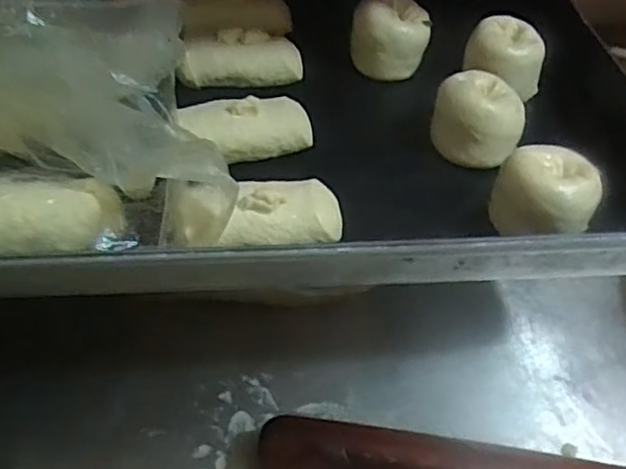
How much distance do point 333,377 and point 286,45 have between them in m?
0.252

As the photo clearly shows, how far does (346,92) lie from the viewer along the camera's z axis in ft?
1.641

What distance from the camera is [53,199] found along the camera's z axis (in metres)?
0.359

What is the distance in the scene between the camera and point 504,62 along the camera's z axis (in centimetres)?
48.5

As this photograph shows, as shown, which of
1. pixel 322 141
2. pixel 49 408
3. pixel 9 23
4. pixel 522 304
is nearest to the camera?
pixel 9 23

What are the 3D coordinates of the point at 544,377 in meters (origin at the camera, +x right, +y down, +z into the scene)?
(0.161, 0.100, 0.456)

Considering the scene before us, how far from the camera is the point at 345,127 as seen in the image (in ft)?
1.529

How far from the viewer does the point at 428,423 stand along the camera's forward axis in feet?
1.395

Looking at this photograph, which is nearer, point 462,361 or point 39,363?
point 39,363

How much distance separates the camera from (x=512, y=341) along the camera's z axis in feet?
1.570

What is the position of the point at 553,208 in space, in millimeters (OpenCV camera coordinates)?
(135, -15, 368)

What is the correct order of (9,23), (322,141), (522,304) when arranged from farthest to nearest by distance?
(522,304) > (322,141) > (9,23)

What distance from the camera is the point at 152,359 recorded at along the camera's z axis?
0.434 meters

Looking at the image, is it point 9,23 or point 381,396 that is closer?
point 9,23

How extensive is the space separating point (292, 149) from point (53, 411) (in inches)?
8.73

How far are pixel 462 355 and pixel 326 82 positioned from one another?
0.229 metres

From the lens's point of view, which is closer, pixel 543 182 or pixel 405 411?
pixel 543 182

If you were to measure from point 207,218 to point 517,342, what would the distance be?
0.254 m

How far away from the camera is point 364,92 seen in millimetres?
501

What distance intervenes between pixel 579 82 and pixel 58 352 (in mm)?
413

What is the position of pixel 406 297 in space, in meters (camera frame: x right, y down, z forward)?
(0.070, 0.048, 0.495)

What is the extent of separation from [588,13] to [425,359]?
24.64 inches

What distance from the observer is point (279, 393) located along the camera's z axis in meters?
0.437
